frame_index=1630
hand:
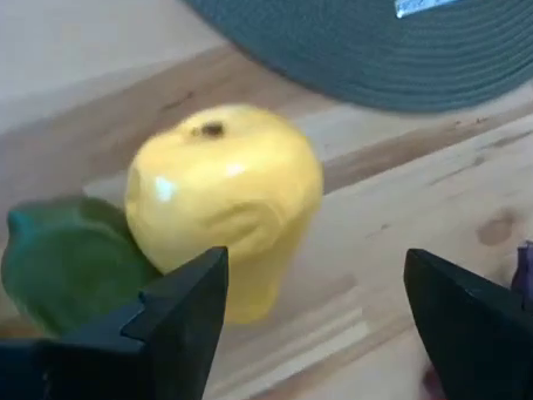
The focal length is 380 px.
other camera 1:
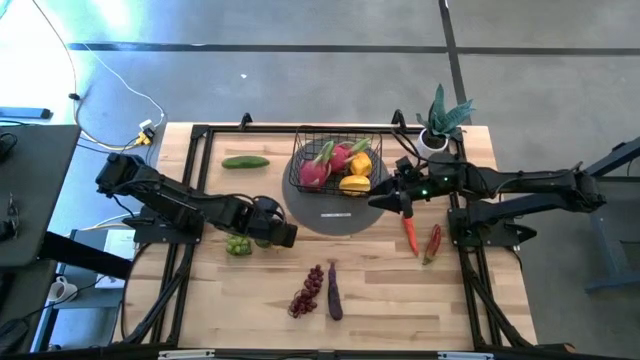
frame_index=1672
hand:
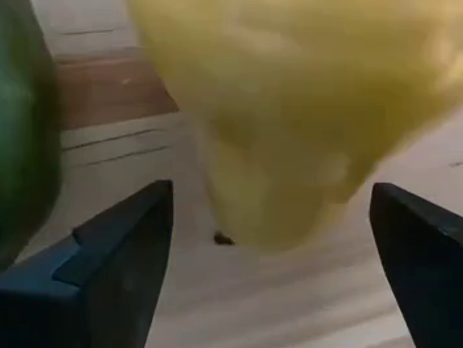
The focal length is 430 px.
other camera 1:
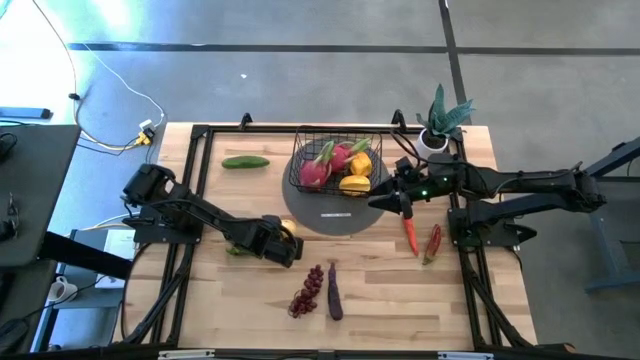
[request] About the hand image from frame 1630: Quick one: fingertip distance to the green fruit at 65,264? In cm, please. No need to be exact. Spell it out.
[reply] ten centimetres
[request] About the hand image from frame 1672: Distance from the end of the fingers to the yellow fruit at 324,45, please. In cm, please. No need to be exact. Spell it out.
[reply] five centimetres
